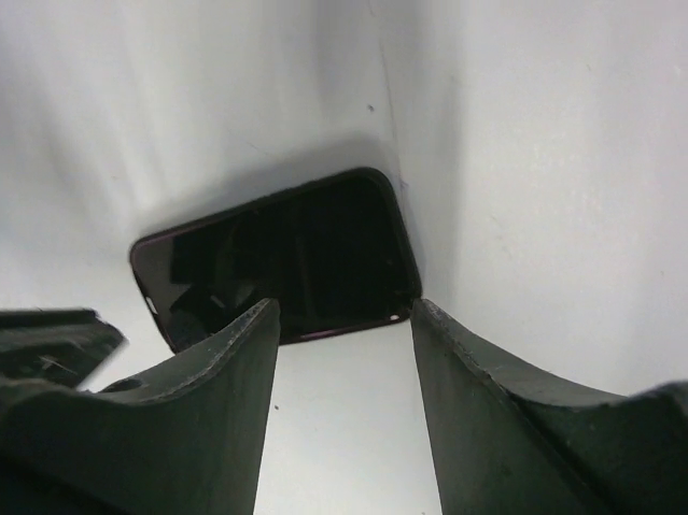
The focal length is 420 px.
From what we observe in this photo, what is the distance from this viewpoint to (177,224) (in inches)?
9.05

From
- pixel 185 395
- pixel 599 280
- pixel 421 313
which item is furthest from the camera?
pixel 599 280

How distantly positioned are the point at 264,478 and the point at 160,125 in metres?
0.227

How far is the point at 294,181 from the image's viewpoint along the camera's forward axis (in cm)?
20.2

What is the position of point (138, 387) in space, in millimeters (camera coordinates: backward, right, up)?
(-73, -36, -23)

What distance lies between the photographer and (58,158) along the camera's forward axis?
23.8 cm

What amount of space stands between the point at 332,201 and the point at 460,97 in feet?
0.228

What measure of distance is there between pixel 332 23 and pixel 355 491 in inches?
10.11

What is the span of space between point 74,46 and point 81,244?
4.31 inches

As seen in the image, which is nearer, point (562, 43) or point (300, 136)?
point (562, 43)

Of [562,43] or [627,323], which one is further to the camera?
[627,323]

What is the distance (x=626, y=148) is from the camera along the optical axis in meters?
0.160

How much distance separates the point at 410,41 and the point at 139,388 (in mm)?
160

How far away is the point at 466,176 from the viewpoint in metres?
0.180

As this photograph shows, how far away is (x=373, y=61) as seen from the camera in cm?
17.6

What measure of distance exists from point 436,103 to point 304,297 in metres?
0.110

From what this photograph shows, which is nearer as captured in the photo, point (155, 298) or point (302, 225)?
point (302, 225)

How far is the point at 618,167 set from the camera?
16.3 cm

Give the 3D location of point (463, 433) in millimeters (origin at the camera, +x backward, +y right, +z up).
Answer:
(-86, 25, -37)

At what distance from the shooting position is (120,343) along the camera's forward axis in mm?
199

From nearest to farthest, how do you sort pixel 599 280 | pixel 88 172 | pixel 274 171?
pixel 599 280 < pixel 274 171 < pixel 88 172

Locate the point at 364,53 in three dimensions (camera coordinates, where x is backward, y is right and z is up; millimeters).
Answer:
(-176, 9, 85)

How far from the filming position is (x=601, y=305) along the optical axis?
7.12 inches
